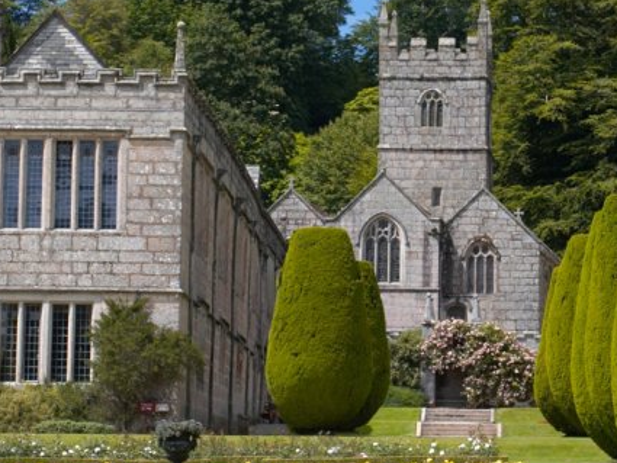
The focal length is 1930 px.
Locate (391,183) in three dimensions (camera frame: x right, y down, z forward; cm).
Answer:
(327, -190, 7646)

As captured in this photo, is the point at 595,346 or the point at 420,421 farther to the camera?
the point at 420,421

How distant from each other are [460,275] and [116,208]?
116ft

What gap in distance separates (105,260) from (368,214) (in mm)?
34928

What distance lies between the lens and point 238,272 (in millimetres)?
54039

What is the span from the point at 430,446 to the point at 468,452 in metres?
1.82

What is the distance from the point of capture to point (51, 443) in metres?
31.8

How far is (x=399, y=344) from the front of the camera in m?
69.9

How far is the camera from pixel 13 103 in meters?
42.4

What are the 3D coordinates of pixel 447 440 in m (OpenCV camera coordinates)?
(2.66, 3.99, 37.08)

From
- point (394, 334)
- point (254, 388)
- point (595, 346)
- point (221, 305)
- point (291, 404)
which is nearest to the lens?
point (595, 346)

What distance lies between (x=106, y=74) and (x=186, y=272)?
15.3 feet

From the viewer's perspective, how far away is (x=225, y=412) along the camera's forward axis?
50.2 meters

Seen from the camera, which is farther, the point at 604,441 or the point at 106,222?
the point at 106,222

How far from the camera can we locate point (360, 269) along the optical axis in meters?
42.4

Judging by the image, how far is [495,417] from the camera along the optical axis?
4888 centimetres

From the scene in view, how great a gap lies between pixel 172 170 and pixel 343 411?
6432 mm

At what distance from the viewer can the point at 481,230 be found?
2989 inches

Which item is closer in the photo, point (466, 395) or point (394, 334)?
point (466, 395)

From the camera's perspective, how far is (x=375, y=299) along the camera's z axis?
1739 inches

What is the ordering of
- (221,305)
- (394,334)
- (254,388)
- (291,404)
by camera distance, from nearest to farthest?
(291,404)
(221,305)
(254,388)
(394,334)

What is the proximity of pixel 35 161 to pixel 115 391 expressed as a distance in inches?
240

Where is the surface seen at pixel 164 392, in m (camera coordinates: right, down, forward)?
(-3.00, 3.36, 40.40)
